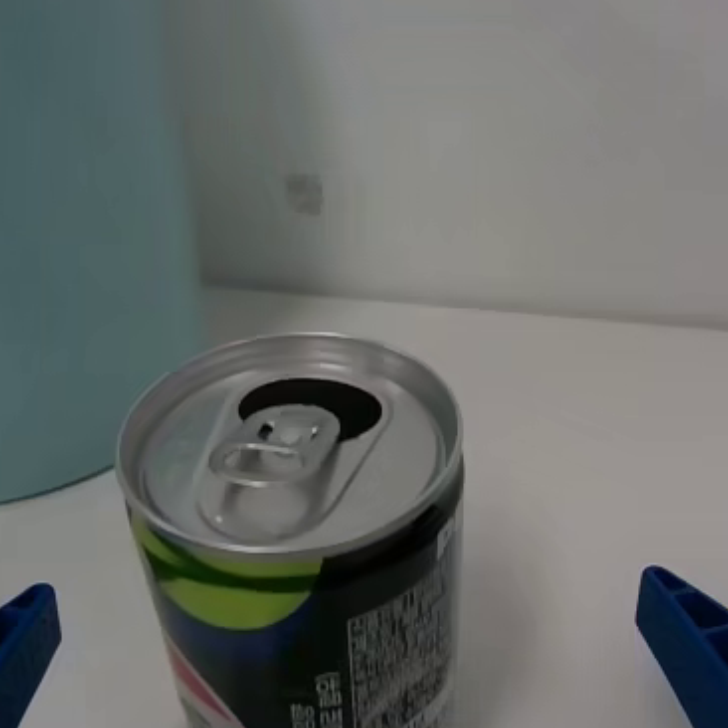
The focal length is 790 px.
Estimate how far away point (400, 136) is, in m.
0.319
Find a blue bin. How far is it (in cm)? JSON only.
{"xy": [16, 132], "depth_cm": 20.2}
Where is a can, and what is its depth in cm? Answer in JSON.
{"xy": [303, 611], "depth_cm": 10.4}
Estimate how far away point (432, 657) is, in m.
0.127
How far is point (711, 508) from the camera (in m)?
0.241
